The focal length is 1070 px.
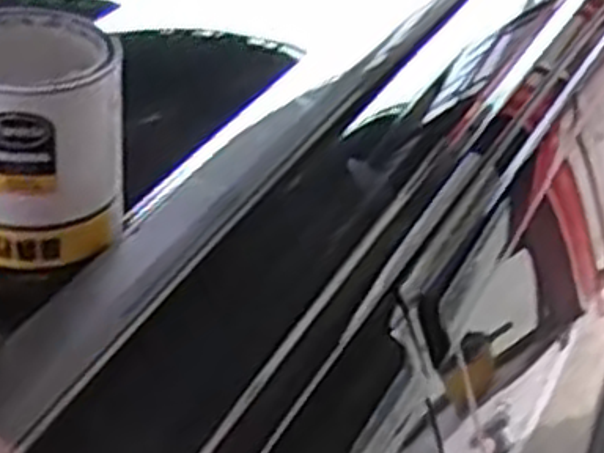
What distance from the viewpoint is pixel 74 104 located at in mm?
586

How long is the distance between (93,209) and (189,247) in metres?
0.060

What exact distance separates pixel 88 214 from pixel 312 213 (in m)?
0.201

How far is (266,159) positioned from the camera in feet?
2.279

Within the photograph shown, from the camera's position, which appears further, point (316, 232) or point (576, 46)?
point (576, 46)

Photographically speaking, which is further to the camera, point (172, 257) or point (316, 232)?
point (316, 232)

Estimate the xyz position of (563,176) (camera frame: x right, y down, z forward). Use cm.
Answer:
(37.4, -7.1, 150.8)

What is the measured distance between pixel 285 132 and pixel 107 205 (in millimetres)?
133

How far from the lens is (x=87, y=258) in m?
0.631

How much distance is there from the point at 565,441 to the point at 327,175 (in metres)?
0.826

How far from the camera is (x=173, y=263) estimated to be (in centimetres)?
63.5

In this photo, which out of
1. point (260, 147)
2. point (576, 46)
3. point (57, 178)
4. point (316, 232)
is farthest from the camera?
point (576, 46)

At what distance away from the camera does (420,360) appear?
74.3 cm

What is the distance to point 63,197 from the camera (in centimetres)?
60.1

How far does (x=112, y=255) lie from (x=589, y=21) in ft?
2.494

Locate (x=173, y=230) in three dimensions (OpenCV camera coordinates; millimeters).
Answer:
(-75, 2, 647)

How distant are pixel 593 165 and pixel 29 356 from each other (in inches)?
42.10

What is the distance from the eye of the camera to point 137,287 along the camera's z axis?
2.029ft

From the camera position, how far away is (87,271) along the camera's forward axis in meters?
0.631

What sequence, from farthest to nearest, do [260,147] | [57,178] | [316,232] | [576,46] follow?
[576,46]
[316,232]
[260,147]
[57,178]

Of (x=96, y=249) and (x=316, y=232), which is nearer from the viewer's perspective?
(x=96, y=249)

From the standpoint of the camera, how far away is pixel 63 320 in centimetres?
60.8

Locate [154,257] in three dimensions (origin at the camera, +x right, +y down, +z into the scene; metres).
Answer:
(-0.085, 0.018, 0.634)
